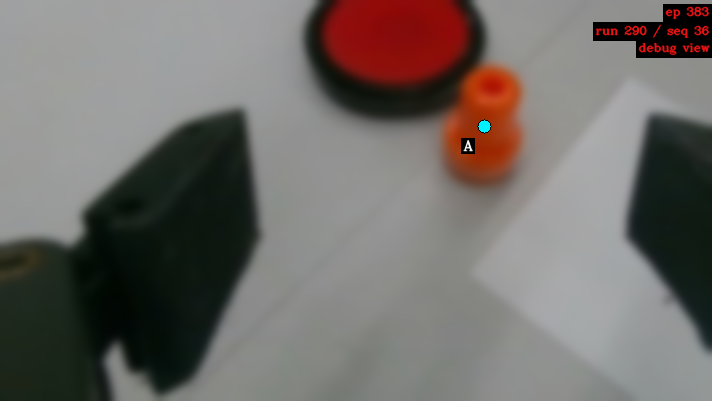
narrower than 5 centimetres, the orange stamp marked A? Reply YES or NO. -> YES
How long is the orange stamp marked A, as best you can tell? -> about 3.9 centimetres
